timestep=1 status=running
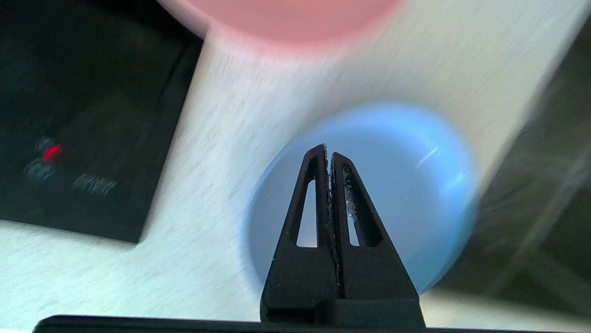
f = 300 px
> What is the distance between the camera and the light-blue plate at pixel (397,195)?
Approximately 26.6 cm.
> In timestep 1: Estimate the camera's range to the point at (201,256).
Approximately 24.4 cm.
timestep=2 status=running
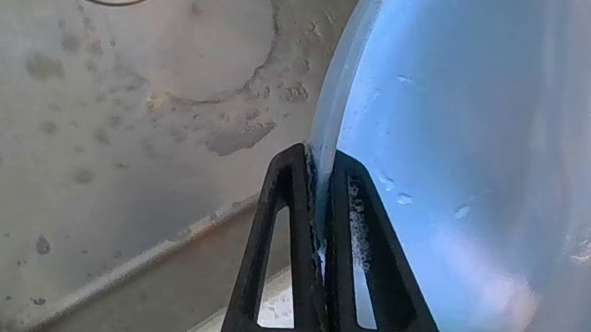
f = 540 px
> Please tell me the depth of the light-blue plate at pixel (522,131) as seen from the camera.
Approximately 19.2 cm.
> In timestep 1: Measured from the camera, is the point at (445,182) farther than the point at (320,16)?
Yes.
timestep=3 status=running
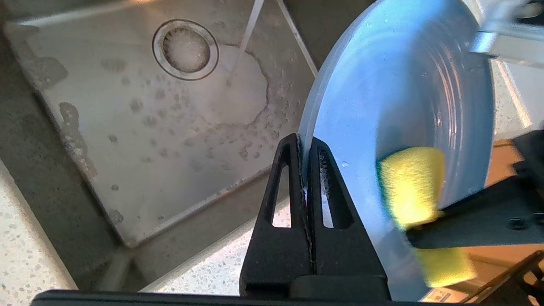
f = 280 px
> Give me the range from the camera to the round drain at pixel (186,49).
Approximately 49.2 cm.
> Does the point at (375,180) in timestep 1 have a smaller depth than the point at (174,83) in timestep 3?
Yes.
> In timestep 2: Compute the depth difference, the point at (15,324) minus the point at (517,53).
Approximately 21.3 cm.
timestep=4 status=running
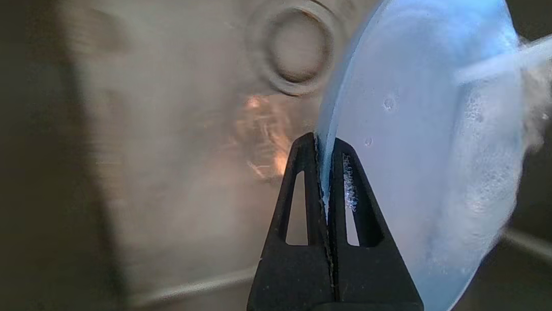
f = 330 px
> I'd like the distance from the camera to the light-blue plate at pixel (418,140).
Approximately 18.3 cm.
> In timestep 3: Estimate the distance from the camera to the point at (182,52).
Approximately 48.9 cm.
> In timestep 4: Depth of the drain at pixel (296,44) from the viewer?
Approximately 37.6 cm.
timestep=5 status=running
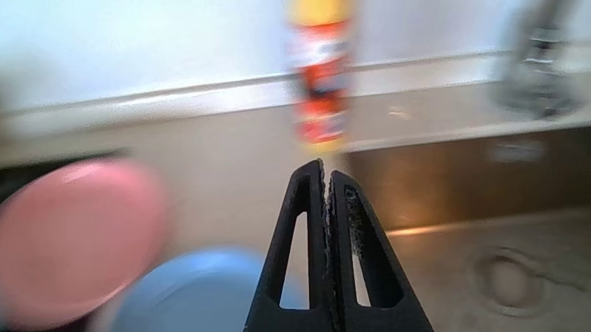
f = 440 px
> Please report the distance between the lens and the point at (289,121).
Approximately 62.0 cm.
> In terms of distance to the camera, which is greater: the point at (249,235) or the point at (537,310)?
The point at (537,310).
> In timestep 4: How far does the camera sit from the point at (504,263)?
Approximately 35.4 cm.
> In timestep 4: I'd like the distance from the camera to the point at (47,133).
Approximately 24.6 cm.
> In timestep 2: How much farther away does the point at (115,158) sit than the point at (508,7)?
Approximately 27.2 cm.
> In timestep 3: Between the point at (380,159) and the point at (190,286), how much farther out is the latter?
Approximately 6.8 cm.
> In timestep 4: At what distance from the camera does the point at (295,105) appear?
Approximately 38.4 cm.
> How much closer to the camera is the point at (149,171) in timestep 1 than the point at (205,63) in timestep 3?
29.4 cm.
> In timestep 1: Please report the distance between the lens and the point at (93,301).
Approximately 23.1 cm.
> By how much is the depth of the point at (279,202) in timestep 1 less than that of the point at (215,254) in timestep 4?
13.9 cm.
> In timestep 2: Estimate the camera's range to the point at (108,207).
Approximately 43.8 cm.
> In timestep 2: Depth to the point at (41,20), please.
Approximately 43.4 cm.
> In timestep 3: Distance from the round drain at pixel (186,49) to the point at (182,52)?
Approximately 0.8 cm.
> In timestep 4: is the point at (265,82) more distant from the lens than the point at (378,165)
Yes.
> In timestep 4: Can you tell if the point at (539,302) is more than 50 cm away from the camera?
No.
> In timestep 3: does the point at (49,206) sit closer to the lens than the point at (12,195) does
No.
